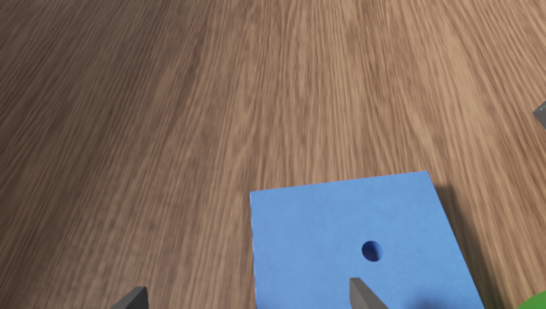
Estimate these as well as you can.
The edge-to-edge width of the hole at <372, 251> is 1 cm.
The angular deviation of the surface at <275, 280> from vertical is 90°.
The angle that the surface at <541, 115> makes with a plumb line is 0°.
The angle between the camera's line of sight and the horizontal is 57°.
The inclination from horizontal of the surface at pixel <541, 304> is 90°.
